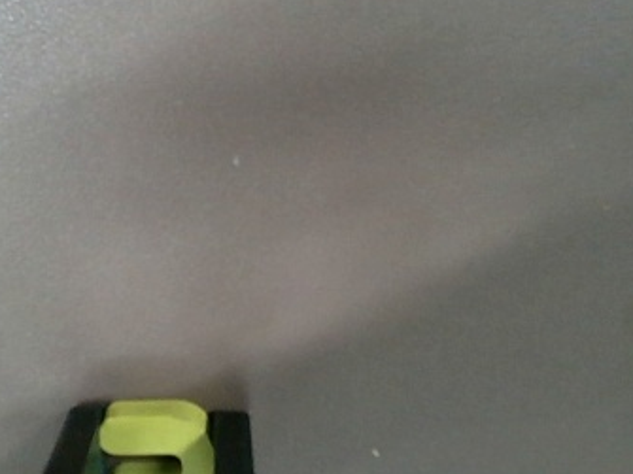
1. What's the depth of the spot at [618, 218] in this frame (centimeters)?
About 15.8 centimeters from the camera.
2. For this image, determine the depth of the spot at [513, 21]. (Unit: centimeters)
Roughly 14.5 centimeters from the viewpoint.
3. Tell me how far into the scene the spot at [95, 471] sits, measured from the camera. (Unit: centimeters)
Roughly 14.6 centimeters from the viewpoint.
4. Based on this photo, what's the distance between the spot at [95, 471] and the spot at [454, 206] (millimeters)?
The distance is about 90 millimeters.
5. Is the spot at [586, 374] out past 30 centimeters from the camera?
nope
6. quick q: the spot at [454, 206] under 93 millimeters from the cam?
nope
